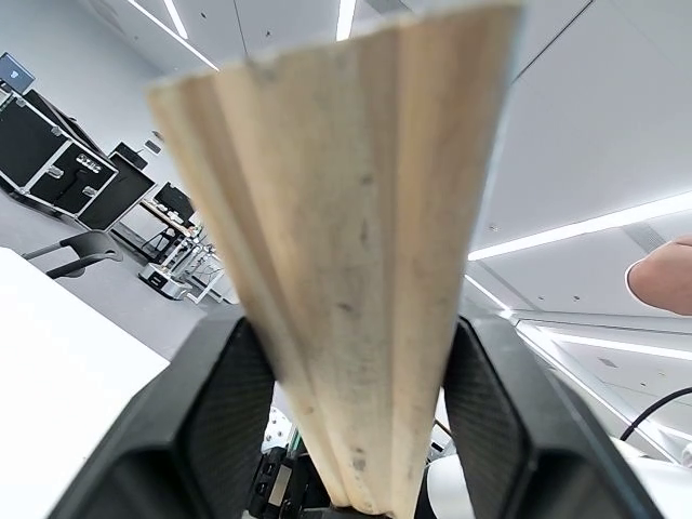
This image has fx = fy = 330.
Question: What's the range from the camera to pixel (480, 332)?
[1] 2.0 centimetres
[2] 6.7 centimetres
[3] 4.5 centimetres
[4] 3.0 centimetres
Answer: [2]

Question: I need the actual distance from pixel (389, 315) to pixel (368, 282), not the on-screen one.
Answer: 0.9 centimetres

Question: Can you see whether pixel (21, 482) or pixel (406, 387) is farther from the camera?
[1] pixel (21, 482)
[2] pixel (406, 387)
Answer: [1]

